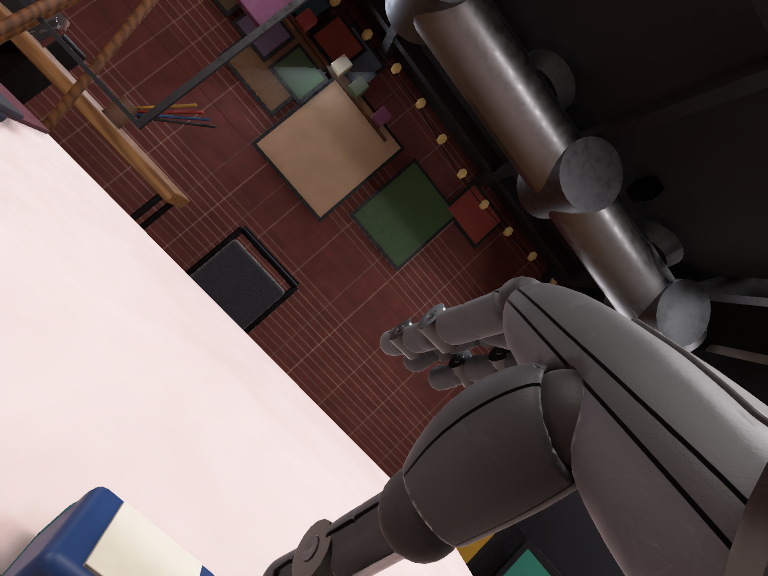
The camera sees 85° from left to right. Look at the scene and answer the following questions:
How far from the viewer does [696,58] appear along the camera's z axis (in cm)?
211.6

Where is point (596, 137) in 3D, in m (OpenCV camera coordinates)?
(1.330, -0.942, 2.610)

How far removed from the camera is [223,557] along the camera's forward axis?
392 mm

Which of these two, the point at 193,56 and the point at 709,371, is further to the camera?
the point at 193,56

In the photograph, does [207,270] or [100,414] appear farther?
[207,270]

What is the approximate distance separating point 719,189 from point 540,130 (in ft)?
3.72

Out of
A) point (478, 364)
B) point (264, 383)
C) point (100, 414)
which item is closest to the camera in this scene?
point (478, 364)

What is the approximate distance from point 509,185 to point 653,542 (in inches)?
172.54

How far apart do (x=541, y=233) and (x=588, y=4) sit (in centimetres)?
222.5

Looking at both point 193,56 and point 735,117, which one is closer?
point 735,117

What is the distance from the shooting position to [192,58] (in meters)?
3.84

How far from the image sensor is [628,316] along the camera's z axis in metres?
3.04

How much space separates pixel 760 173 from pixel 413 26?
214.5cm

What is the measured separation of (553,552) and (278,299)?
273.0 cm

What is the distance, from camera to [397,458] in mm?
4627

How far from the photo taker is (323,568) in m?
0.09

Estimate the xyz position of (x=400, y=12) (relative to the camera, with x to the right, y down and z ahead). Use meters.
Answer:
(0.101, -1.690, 2.560)

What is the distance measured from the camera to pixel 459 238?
460.6 cm

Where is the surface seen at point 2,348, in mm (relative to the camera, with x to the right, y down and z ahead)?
(-329, 52, 360)

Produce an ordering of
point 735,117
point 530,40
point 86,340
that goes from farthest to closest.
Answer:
point 530,40
point 735,117
point 86,340

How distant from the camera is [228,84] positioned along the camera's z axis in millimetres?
3928

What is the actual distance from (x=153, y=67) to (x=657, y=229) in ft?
14.33

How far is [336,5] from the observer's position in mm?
3891
